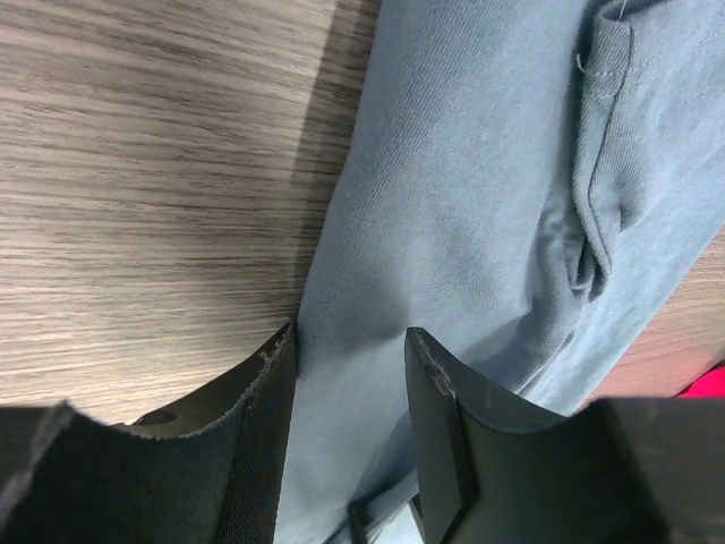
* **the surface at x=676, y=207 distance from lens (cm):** 20
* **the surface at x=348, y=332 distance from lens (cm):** 15
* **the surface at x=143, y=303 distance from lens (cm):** 12
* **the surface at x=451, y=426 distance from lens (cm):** 7
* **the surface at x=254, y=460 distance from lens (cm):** 8
